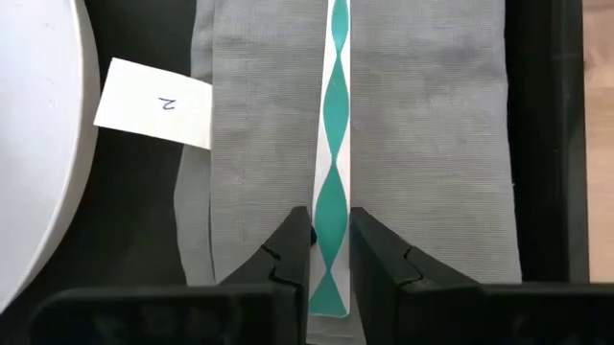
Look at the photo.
The small white card @ (153, 114) sits 111 mm from the camera.
The estimated depth of the grey napkin @ (423, 134) from the camera is 122 mm.
In the real scene, the grey napkin @ (423, 134) and point (46, 189) are separated by 161 mm, point to point.
